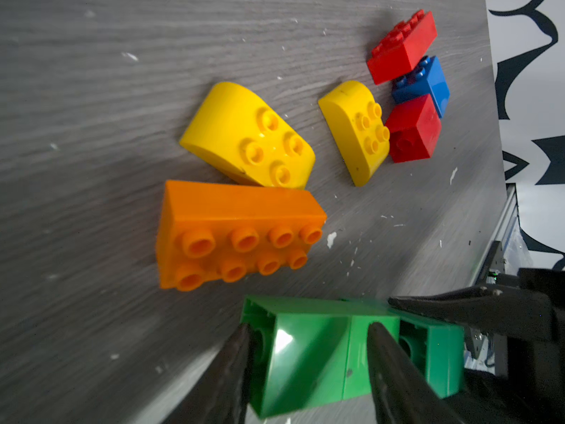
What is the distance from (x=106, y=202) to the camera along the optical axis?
9.1 cm

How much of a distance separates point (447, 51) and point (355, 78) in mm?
211

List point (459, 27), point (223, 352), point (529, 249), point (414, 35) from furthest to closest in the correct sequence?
point (529, 249)
point (459, 27)
point (414, 35)
point (223, 352)

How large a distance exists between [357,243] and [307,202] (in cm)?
8.2

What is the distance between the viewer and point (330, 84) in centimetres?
15.4

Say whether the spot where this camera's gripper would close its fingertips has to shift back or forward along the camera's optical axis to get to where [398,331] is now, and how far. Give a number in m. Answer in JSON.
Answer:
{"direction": "forward", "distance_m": 0.024}

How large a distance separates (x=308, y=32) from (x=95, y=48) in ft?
0.36

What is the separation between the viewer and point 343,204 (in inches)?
6.42

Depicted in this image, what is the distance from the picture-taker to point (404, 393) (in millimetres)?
64

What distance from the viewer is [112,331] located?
93 mm

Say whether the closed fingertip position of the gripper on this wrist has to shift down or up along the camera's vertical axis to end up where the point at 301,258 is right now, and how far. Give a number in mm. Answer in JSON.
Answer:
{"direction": "up", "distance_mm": 26}

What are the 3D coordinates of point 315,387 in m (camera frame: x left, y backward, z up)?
(-0.013, -0.092, -0.062)

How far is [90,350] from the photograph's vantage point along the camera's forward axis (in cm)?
9.0

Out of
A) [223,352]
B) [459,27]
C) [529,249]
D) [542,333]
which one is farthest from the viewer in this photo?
[529,249]

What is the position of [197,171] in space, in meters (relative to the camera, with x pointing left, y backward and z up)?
(0.036, -0.108, 0.017)

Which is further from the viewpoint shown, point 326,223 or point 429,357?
point 326,223

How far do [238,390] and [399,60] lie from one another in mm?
202

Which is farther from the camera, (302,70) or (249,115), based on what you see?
(302,70)

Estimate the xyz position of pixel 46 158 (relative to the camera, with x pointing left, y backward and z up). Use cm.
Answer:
(7.3, -8.2, 1.6)

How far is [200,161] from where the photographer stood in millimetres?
108

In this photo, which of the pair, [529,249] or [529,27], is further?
[529,249]

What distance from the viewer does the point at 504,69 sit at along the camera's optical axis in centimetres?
43.0

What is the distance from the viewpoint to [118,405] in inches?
3.72

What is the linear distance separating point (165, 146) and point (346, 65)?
0.438ft

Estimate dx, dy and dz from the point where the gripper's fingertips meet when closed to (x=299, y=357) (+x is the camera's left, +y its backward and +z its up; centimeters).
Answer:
(0.4, 0.8, -0.2)

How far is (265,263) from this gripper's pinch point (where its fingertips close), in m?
0.03
